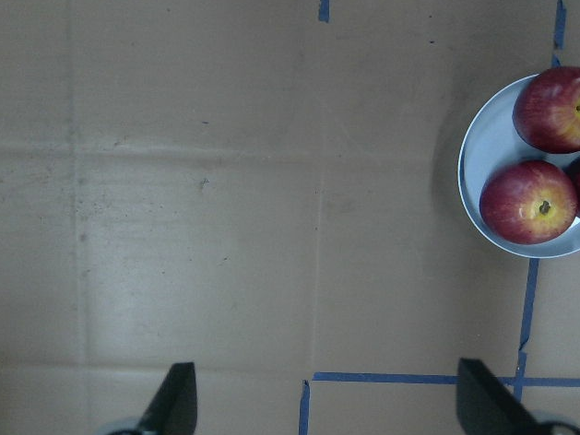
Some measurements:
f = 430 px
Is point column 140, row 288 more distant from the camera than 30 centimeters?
yep
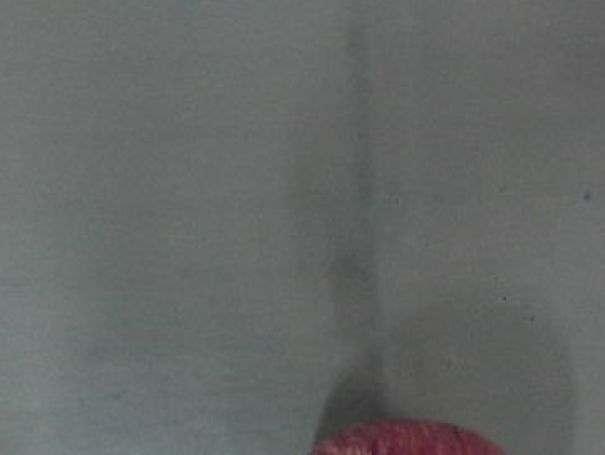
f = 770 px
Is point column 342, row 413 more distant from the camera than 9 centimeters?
yep
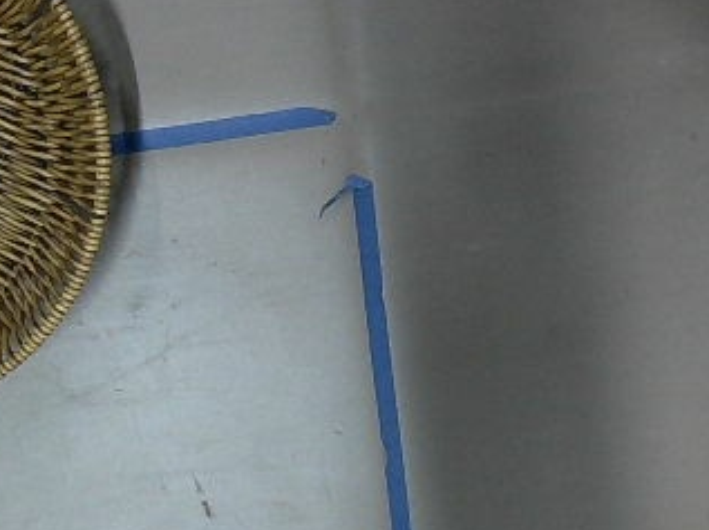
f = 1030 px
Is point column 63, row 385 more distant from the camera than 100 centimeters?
nope
